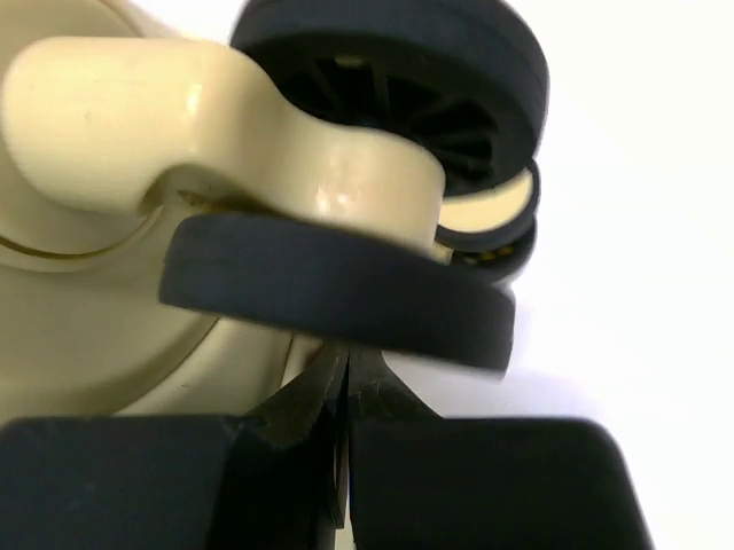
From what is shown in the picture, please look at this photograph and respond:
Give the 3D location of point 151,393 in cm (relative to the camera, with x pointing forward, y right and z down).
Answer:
(16.8, -8.1, 4.3)

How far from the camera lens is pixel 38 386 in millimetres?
147

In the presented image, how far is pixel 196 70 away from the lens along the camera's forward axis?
6.7 cm

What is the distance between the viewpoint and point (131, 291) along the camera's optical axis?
0.530 ft

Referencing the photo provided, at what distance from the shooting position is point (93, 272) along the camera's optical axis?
0.507ft

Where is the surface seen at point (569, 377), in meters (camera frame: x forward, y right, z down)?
(0.216, 0.096, 0.047)

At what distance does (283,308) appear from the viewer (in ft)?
0.223

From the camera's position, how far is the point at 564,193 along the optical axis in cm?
22.2

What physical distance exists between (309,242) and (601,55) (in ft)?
0.724

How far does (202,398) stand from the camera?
0.179m

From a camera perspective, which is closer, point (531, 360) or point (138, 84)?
point (138, 84)

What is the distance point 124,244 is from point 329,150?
11.3cm

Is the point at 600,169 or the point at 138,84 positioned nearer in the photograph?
the point at 138,84

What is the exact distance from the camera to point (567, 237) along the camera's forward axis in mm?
220

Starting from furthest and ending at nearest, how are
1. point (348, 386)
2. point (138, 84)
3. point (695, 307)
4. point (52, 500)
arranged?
point (695, 307) → point (348, 386) → point (138, 84) → point (52, 500)

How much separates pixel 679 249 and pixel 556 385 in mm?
83

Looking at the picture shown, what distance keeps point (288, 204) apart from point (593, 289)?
0.184m
